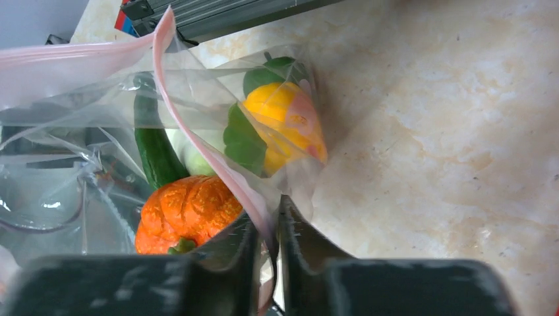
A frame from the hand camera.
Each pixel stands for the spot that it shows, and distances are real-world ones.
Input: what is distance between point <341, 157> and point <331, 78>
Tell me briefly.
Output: Roughly 3.7 inches.
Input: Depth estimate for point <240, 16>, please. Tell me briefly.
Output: About 7.9 inches from the camera.
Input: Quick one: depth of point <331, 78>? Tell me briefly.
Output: Point <331, 78> sits about 13.3 inches away.
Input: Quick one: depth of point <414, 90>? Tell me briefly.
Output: Looks like 11.8 inches.
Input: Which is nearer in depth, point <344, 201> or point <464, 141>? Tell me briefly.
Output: It's point <464, 141>.
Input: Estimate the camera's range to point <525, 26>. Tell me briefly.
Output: Around 10.3 inches.
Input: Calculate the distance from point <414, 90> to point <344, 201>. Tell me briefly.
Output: Around 5.6 inches.
